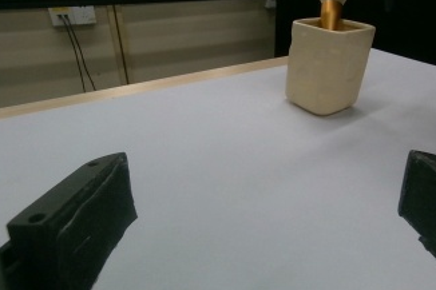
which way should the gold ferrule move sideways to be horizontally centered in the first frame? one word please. Left
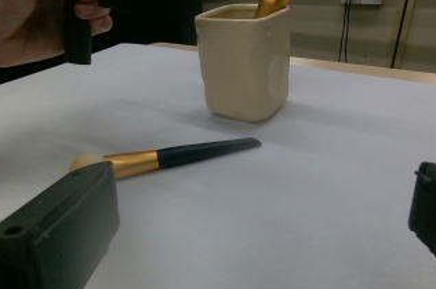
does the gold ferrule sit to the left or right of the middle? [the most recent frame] Left
